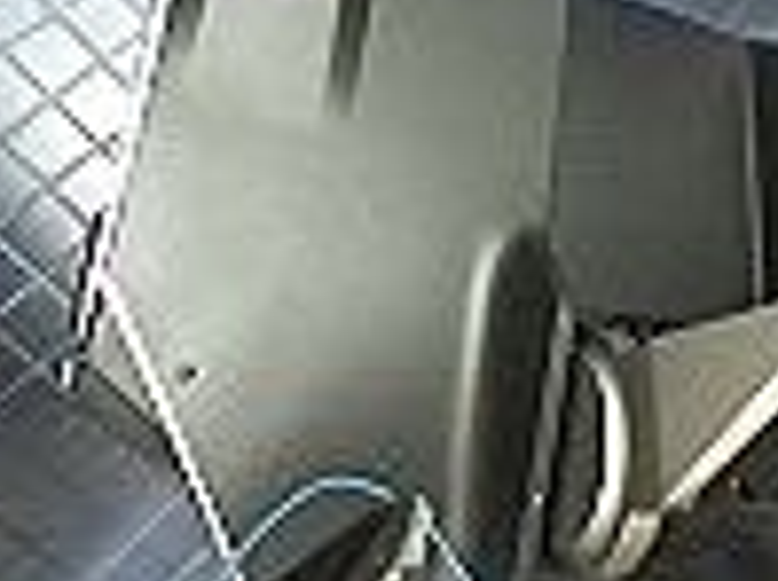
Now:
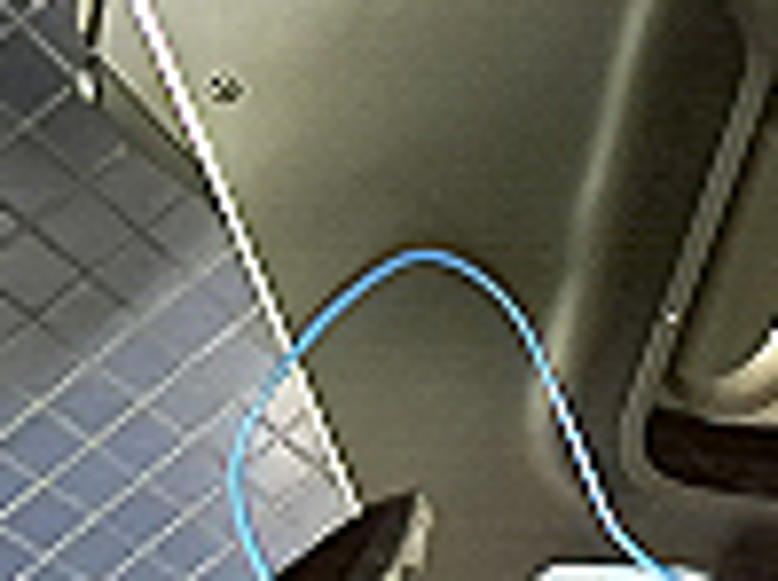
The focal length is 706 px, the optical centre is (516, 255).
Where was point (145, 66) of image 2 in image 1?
[123, 363]
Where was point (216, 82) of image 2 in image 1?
[180, 367]
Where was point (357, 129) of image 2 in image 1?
[284, 390]
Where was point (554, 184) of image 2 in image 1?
[436, 412]
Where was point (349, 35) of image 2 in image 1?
[276, 324]
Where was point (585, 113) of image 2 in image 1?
[453, 357]
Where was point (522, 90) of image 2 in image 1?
[405, 346]
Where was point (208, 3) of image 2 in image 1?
[173, 315]
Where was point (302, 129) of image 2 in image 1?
[243, 395]
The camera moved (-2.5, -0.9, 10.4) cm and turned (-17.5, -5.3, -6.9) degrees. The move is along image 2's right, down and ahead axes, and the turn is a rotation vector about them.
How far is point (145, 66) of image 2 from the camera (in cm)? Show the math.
Same point in image 1: (123, 363)
Lens distortion: small
Corrected for the turn = (123, 363) rotated by (17.5, 5.3, 6.9) degrees = (205, 103)
Parallax in x = 205 - 145 = 60 px
Pixels from centre = 205 - 516 = -311 px
Depth = (focal length * move right - pixels from centre * move ahead) / parallax = (706 * (-2.5) - (-311) * 10.4) / 60 = (-1765 - (-3234.4)) / 60 = 1469.4 / 60 = 24.5 cm
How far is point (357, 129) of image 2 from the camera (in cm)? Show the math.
Same point in image 1: (284, 390)
Lens distortion: small
Corrected for the turn = (284, 390) rotated by (17.5, 5.3, 6.9) degrees = (355, 148)
Parallax in y = 148 - 129 = 19 px
Pixels from centre = 148 - 255 = -107 px
Depth = (focal length * move down - pixels from centre * move ahead) / parallax = (706 * (-0.9) - (-107) * 10.4) / 19 = (-635.4 - (-1112.8)) / 19 = 477.4 / 19 = 25.1 cm
